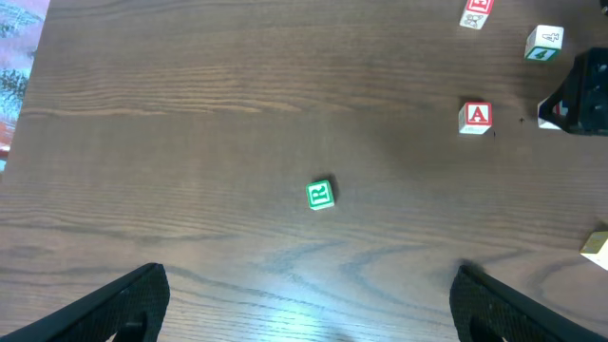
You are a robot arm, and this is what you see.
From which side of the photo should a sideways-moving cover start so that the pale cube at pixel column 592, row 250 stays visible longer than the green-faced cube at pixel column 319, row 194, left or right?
left

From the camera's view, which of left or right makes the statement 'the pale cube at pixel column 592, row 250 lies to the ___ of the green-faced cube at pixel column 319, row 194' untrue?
left

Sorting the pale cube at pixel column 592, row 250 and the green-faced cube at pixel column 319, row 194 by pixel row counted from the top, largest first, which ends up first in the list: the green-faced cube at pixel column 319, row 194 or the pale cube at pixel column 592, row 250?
the pale cube

